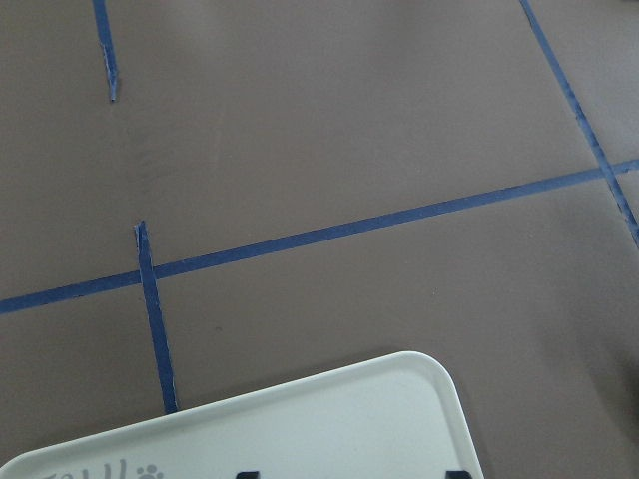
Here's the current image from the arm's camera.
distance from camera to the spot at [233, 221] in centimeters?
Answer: ~35.5 centimetres.
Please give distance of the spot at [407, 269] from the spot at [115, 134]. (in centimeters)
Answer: ~25.1 centimetres.
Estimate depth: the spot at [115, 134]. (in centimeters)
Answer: ~36.2 centimetres.
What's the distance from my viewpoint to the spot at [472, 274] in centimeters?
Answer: ~36.9 centimetres.
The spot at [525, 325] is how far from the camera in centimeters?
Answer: ~36.2 centimetres.
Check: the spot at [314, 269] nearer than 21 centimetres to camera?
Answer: No.
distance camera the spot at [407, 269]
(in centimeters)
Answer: ~36.2 centimetres.
